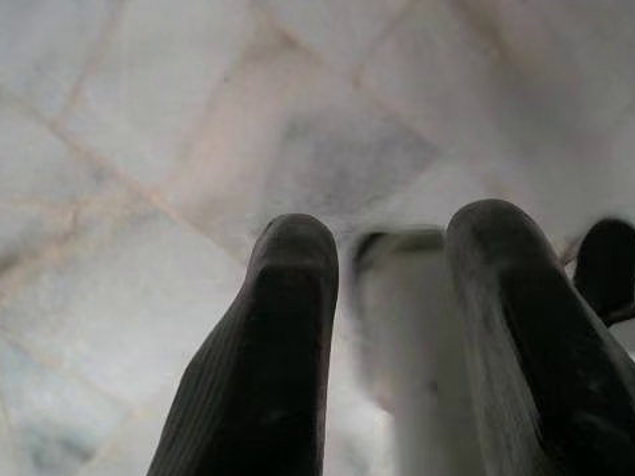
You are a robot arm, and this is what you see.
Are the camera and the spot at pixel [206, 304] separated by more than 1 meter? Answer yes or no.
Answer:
no
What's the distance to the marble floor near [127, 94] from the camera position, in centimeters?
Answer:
66.0 centimeters
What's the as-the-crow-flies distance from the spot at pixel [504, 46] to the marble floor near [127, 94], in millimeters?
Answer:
457 millimeters
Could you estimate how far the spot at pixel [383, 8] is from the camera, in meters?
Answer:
0.623 meters
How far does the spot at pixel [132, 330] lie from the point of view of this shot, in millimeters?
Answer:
687 millimeters
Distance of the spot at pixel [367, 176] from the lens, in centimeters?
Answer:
64.4 centimeters
